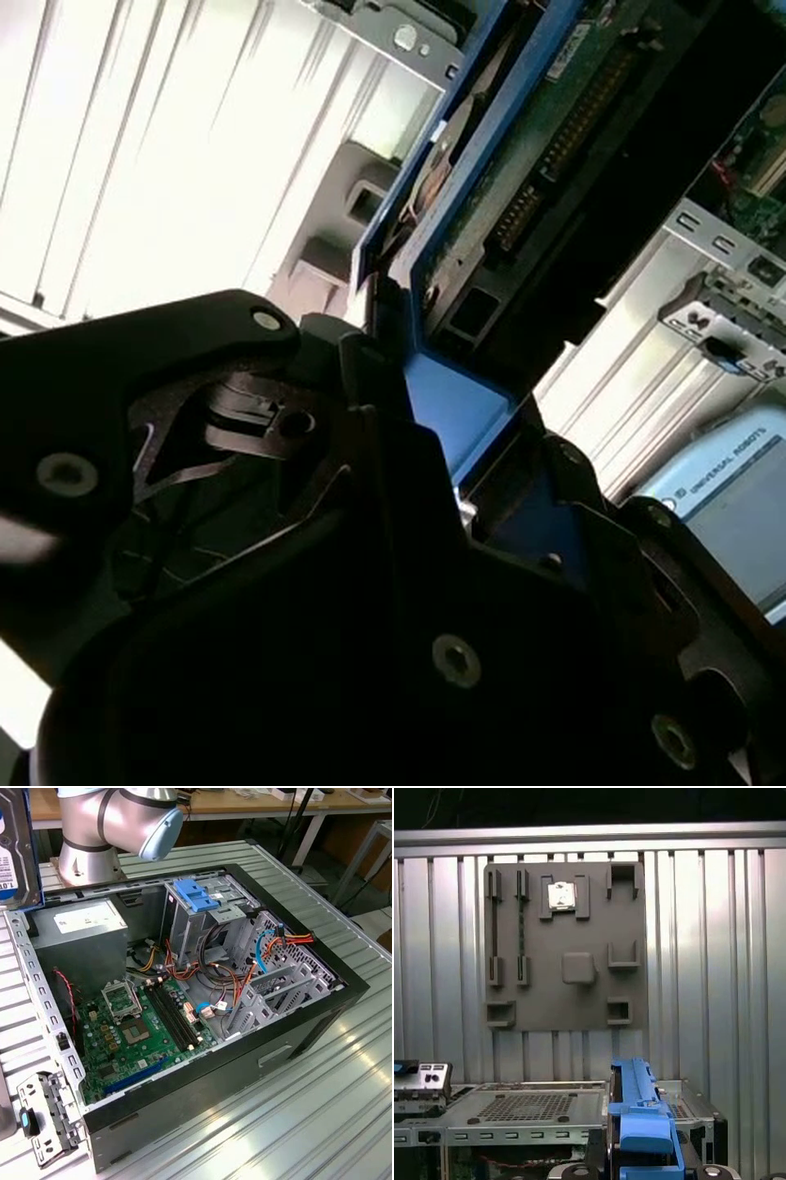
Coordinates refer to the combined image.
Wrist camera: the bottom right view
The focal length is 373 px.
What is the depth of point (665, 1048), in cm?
49.3
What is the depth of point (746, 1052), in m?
0.49
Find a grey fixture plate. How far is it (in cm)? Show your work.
Pixel: (597, 932)
Edge pixels: (563, 862), (566, 1030)
Span in the image = sqrt((566 - 563)^2 + (1030 - 862)^2) = 168 px
True span ≈ 21.7 cm
Distance = focal length * true span / span in the image = 373 * 21.7 / 168 = 48.2 cm
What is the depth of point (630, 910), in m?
0.48
